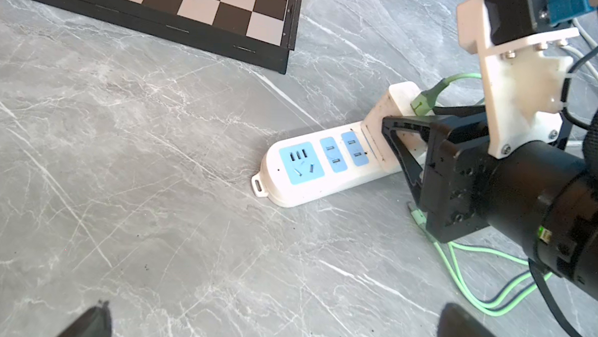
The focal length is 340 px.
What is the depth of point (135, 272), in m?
0.253
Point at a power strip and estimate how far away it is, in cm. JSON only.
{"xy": [314, 164], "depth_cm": 30.0}
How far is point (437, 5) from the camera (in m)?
0.526
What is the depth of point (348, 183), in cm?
30.4
